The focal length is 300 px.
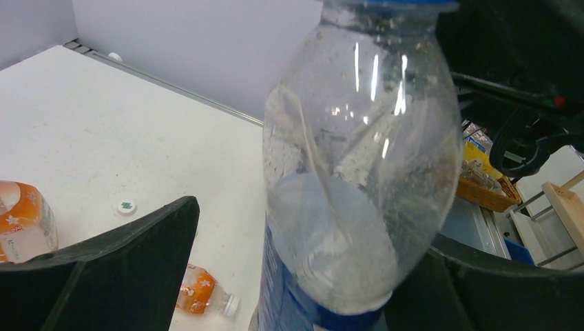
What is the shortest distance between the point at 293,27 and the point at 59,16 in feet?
1.996

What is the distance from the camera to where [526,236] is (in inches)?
84.77

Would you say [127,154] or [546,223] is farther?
[546,223]

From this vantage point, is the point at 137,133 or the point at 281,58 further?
the point at 281,58

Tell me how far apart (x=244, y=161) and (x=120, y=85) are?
1.231 ft

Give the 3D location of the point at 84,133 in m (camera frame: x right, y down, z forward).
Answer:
(-0.432, -0.075, 0.618)

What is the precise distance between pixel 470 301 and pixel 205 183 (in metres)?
0.614

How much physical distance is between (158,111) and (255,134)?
0.807 ft

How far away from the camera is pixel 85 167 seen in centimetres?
56.6

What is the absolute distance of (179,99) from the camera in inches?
30.95

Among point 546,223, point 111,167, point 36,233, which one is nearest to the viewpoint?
point 36,233

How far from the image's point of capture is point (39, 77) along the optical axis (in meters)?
0.679

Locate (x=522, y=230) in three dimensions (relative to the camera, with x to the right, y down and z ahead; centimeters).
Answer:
(172.6, 45.6, 218.9)

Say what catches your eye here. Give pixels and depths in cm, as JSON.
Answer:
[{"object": "wide orange bottle", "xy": [24, 221], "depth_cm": 34.9}, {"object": "slim orange bottle", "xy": [200, 292], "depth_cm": 43.2}]

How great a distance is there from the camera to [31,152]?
550mm

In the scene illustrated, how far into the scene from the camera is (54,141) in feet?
1.909

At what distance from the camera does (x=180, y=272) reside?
0.128 meters

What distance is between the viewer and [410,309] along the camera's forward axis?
0.094 metres
